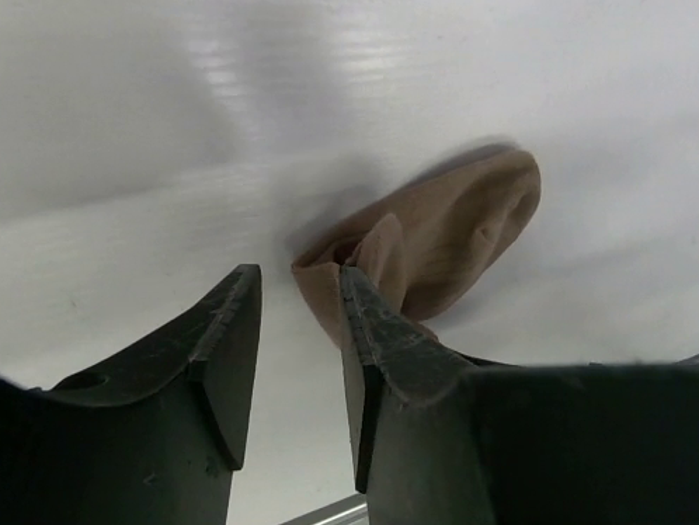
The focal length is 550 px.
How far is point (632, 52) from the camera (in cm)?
22.9
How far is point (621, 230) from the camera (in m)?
0.301
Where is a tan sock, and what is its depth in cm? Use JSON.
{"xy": [423, 242], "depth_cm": 22.7}
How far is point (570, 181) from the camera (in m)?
0.258
